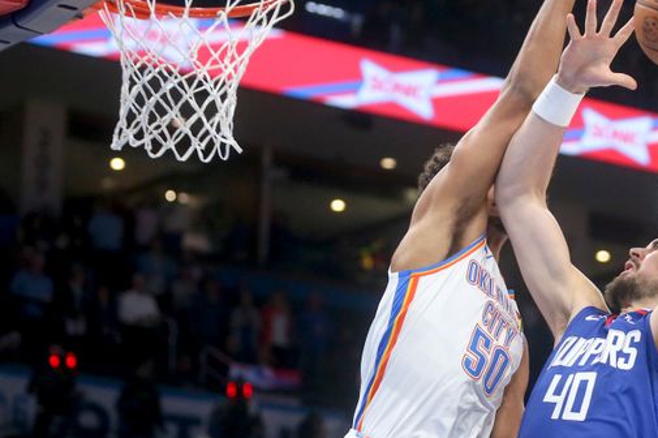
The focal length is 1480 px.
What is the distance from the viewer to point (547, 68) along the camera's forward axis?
448cm

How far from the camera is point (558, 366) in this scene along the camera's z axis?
13.5ft

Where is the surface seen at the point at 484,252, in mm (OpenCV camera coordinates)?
(466, 100, 4440)

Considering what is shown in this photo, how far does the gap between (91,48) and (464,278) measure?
8211mm

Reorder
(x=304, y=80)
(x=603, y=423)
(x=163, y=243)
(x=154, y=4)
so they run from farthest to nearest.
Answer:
(x=163, y=243)
(x=304, y=80)
(x=154, y=4)
(x=603, y=423)

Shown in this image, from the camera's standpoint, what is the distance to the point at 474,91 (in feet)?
48.5

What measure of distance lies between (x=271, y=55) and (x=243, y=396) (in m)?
3.20

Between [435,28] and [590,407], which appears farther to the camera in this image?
[435,28]

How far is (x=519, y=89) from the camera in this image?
4.48 metres

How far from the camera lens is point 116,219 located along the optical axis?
53.4 ft

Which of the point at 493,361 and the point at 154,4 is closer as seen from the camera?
the point at 493,361

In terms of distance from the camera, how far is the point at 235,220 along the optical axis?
743 inches

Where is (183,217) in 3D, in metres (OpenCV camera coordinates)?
(-1.75, -0.02, 17.91)

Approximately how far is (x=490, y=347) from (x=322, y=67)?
388 inches

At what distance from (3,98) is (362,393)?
1400 centimetres

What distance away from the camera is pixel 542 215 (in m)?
4.34

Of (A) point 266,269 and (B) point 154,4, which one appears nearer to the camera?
(B) point 154,4

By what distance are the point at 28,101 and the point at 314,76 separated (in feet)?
16.7

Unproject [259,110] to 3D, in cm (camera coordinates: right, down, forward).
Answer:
(-82, -129, 1766)

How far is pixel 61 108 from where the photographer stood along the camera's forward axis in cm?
1780

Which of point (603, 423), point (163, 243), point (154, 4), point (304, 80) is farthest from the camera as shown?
point (163, 243)

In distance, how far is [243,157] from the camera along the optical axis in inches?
776

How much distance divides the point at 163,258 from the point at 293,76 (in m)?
3.08
